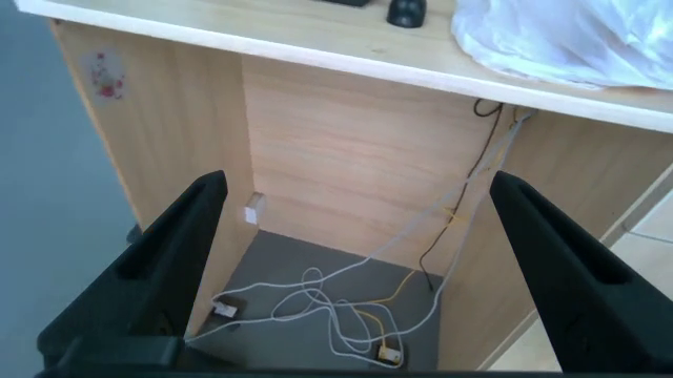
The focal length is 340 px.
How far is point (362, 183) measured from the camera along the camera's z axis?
1.07 m

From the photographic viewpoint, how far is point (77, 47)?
1.614 ft

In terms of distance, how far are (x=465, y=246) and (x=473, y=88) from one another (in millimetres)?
779

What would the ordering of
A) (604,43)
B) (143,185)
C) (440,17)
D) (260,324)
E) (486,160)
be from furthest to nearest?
(260,324), (486,160), (143,185), (440,17), (604,43)

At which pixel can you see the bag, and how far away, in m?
[569, 42], 0.333 m

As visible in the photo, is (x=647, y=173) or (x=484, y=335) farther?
(x=484, y=335)

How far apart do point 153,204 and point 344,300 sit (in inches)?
26.89

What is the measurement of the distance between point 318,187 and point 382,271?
0.38 meters

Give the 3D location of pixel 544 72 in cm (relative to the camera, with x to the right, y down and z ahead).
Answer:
(21.7, -12.7, 35.5)

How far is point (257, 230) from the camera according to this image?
4.299ft

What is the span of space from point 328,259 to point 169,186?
0.65 metres

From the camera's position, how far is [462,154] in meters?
0.92

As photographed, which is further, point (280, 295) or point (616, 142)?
point (280, 295)

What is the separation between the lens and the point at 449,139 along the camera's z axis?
900 millimetres

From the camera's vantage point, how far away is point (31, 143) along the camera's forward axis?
159.9cm

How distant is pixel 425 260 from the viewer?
1.22m

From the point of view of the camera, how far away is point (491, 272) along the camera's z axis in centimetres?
80.4

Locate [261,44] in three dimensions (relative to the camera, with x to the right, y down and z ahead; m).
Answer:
(-0.076, -0.157, 0.358)
